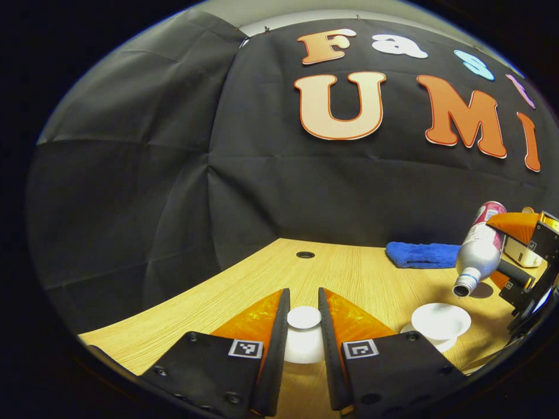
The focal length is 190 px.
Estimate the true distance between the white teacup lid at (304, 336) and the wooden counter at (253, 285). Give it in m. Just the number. 0.309
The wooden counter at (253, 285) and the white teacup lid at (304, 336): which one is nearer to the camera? white teacup lid
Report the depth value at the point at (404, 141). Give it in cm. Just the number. 46.1
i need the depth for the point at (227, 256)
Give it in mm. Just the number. 744
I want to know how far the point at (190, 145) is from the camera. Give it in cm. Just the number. 55.8
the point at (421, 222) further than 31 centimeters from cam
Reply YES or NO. YES
